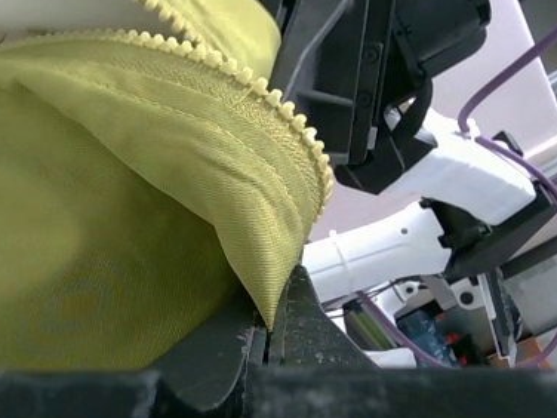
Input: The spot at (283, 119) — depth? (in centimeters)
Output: 11.6
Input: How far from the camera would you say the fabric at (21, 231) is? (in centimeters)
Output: 13.7
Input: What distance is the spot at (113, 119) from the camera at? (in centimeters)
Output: 11.4
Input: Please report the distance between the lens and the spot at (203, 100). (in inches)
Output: 4.5
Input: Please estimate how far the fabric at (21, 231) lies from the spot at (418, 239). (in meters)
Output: 0.459
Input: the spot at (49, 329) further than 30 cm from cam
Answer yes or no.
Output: No.
